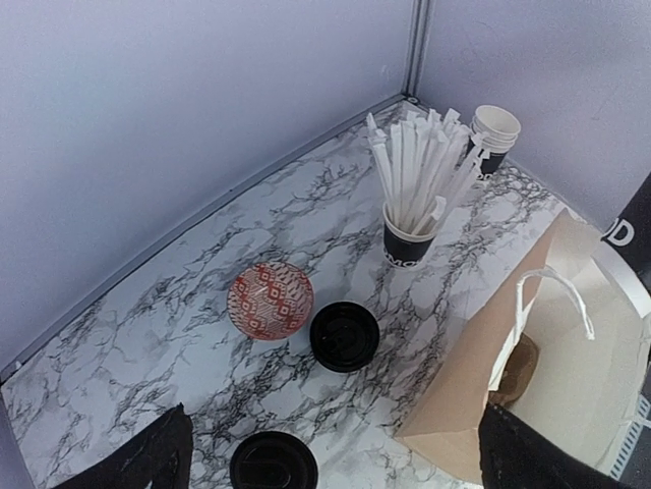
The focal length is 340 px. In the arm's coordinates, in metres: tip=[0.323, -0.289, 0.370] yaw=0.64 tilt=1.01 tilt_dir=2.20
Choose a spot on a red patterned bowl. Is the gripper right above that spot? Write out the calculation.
Red patterned bowl: pixel (272, 294)
Where the gripper would land: (334, 448)
Error right in the image: about -0.089 m
Error up in the image: about 0.217 m
Image right, in the arm's axes = (cos(yaw), sin(yaw)) = (cos(0.64), sin(0.64)) = (0.802, 0.597)
Image up, in the arm's axes = (-sin(yaw), cos(yaw)) = (-0.597, 0.802)
Move = error right * image right + error up * image up = -0.089 * (0.802, 0.597) + 0.217 * (-0.597, 0.802) = (-0.201, 0.121) m
Goal = tip + move = (0.323, -0.289) + (-0.201, 0.121) = (0.122, -0.168) m
Distance to move = sqrt((-0.201)^2 + 0.121^2) = 0.235 m
Lined up (within 0.02 m)? 0.235 >= 0.02, so no
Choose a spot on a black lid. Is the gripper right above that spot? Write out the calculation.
Black lid: pixel (344, 333)
Where the gripper would land: (334, 448)
Error right in the image: about 0.015 m
Error up in the image: about 0.149 m
Image right, in the arm's axes = (cos(yaw), sin(yaw)) = (cos(0.64), sin(0.64)) = (0.802, 0.597)
Image up, in the arm's axes = (-sin(yaw), cos(yaw)) = (-0.597, 0.802)
Move = error right * image right + error up * image up = 0.015 * (0.802, 0.597) + 0.149 * (-0.597, 0.802) = (-0.077, 0.128) m
Goal = tip + move = (0.323, -0.289) + (-0.077, 0.128) = (0.246, -0.161) m
Distance to move = sqrt((-0.077)^2 + 0.128^2) = 0.149 m
Lined up (within 0.02 m)? 0.149 >= 0.02, so no
